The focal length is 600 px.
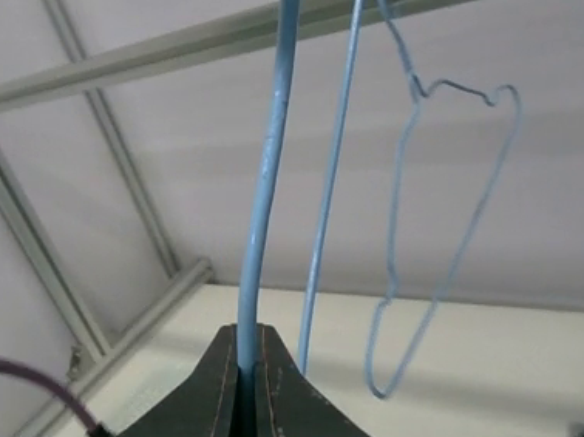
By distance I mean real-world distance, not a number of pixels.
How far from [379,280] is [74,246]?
1.753ft

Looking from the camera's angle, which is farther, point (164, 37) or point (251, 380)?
point (164, 37)

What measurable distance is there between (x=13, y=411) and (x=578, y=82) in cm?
93.1

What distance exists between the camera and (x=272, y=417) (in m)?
0.09

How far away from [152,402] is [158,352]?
131 mm

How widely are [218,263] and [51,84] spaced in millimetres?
590

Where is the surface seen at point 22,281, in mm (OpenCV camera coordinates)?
(-437, 102, 945)

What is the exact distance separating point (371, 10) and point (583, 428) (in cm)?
50.2

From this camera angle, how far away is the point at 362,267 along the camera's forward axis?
39.71 inches

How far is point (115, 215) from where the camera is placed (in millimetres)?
1136

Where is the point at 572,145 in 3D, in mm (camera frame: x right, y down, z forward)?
(335, -85, 752)

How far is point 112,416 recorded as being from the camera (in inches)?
35.22

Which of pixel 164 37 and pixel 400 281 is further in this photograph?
pixel 400 281

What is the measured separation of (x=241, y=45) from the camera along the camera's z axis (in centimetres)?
51.9

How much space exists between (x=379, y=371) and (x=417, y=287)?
195 mm

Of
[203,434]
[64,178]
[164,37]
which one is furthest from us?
[64,178]

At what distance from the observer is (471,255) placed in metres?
0.89

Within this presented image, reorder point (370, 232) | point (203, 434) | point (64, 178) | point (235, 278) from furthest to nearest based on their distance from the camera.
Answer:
point (235, 278) > point (64, 178) > point (370, 232) > point (203, 434)

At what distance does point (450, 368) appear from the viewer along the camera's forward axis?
31.24 inches

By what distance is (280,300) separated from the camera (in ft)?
3.48

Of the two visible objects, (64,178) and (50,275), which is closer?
(50,275)

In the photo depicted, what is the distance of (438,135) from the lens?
0.83 metres

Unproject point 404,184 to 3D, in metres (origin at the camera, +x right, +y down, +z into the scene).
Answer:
(0.161, -0.047, 0.891)
